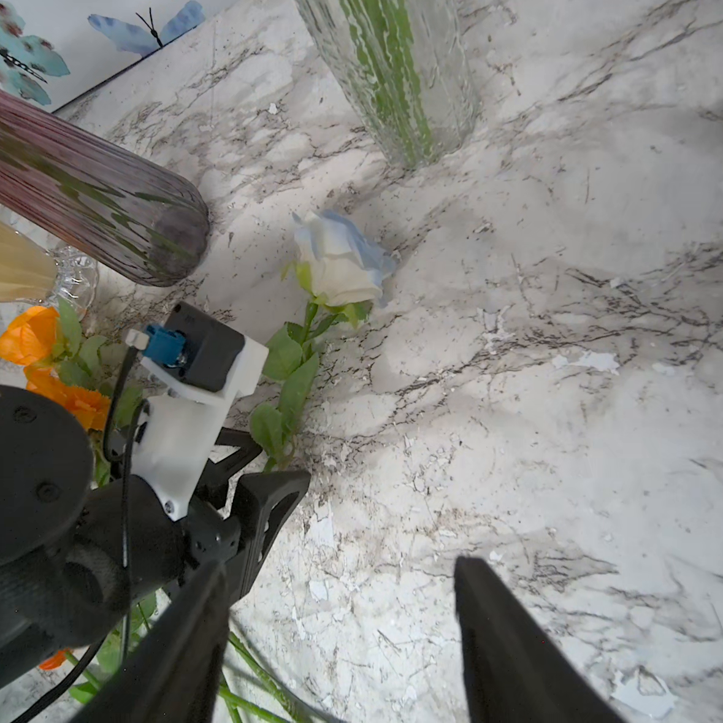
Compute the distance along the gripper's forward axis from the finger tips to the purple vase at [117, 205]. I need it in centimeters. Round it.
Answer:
25 cm.
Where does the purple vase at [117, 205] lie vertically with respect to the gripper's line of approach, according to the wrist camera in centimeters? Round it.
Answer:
Up: 4 cm.
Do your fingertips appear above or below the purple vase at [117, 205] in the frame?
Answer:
Below.
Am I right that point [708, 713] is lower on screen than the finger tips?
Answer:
Yes.
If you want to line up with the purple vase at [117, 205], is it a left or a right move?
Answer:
Left.
